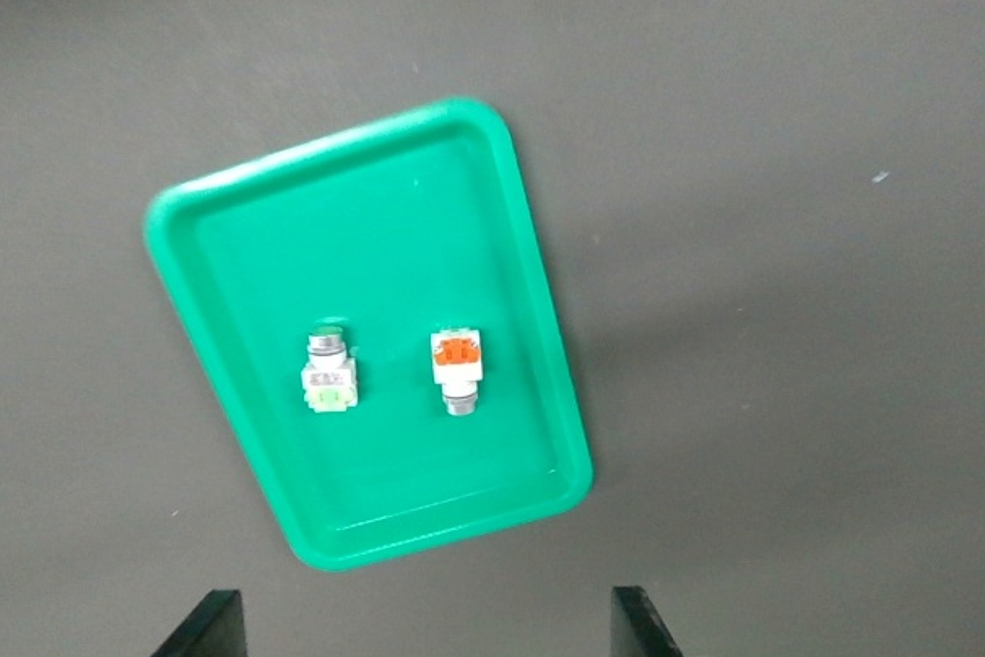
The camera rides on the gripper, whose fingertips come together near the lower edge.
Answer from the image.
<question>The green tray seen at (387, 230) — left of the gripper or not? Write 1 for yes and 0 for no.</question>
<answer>1</answer>
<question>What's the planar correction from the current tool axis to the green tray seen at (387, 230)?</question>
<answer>left: 5.2 cm and up: 15.6 cm</answer>
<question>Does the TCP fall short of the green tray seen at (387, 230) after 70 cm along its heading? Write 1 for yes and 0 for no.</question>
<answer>0</answer>
